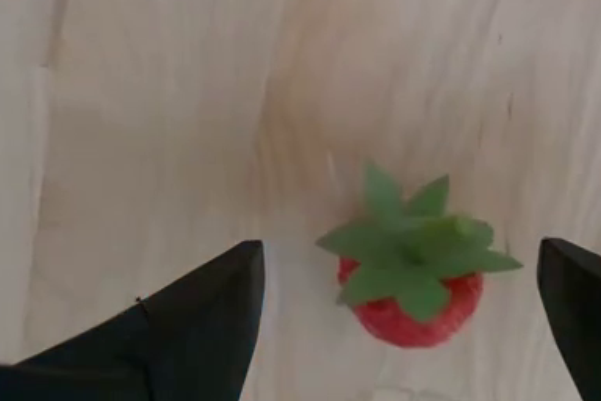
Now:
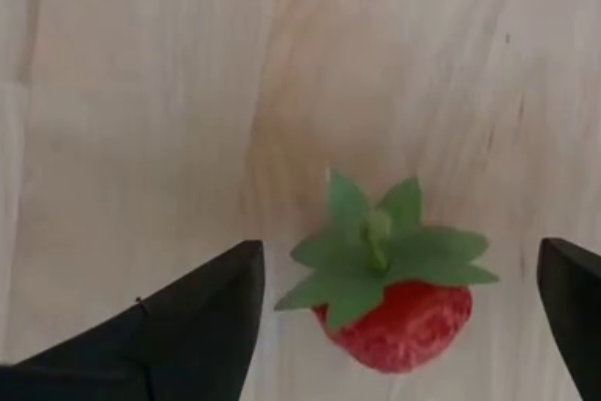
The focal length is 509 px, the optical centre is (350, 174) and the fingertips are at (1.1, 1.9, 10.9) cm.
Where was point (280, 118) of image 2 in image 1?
[287, 106]
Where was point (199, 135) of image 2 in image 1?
[212, 121]
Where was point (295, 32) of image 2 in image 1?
[303, 25]
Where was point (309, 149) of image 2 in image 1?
[313, 136]
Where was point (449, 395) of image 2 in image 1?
[439, 366]
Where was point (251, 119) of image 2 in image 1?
[260, 106]
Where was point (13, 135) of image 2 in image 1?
[39, 118]
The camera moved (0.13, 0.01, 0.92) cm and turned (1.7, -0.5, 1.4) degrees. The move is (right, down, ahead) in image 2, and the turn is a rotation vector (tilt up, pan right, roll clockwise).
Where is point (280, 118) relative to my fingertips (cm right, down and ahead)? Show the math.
In image 1: (287, 106)
Lens distortion: small
With the camera's turn undone = (287, 106) rotated by (-1.7, 0.5, -1.4) degrees = (290, 123)
Shift in x = 290 - 280 = 10 px
Pixels from centre = 290 - 350 = -60 px
Depth = (focal length * move right - pixels from centre * move ahead) / shift = (509 * 0.13 - (-60) * 0.92) / 10 = (66.17 - (-55.2)) / 10 = 121.37 / 10 = 12.1 cm
Right of the camera = (x - centre x) * depth / focal length = (280 - 350) * 12.1 / 509 = -1.7 cm
Down from the camera = (y - centre y) * depth / focal length = (118 - 174) * 12.1 / 509 = -1.3 cm
From the fingertips = (right, down, depth) - fingertips = (-1.7, -1.3, 12.1) - (1.1, 1.9, 10.9) = (-2.8, -3.2, 1.2) cm
Between the fingers? no
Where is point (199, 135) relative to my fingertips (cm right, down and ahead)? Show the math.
In image 1: (212, 121)
Lens distortion: small
With the camera's turn undone = (212, 121) rotated by (-1.7, 0.5, -1.4) degrees = (216, 140)
Shift in x = 216 - 199 = 17 px
Pixels from centre = 216 - 350 = -134 px
Depth = (focal length * move right - pixels from centre * move ahead) / shift = (509 * 0.13 - (-134) * 0.92) / 17 = (66.17 - (-123.28)) / 17 = 189.45 / 17 = 11.1 cm
Right of the camera = (x - centre x) * depth / focal length = (199 - 350) * 11.1 / 509 = -3.3 cm
Down from the camera = (y - centre y) * depth / focal length = (135 - 174) * 11.1 / 509 = -0.9 cm
From the fingertips = (right, down, depth) - fingertips = (-3.3, -0.9, 11.1) - (1.1, 1.9, 10.9) = (-4.4, -2.8, 0.2) cm
Between the fingers? no
